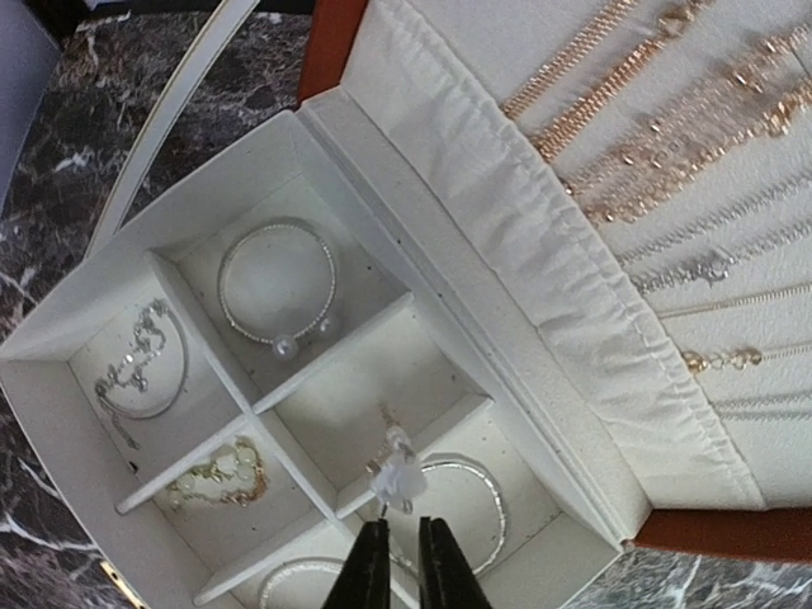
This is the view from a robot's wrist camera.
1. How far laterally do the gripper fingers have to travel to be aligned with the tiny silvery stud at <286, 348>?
5.2 cm to the left
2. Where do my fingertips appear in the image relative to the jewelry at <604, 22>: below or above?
Below
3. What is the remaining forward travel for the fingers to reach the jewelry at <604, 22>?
2.9 cm
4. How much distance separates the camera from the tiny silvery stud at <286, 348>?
19.0 cm
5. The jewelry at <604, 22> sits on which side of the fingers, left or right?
Right
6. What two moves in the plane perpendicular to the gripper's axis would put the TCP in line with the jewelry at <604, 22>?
4.3 cm to the right, 11.3 cm up
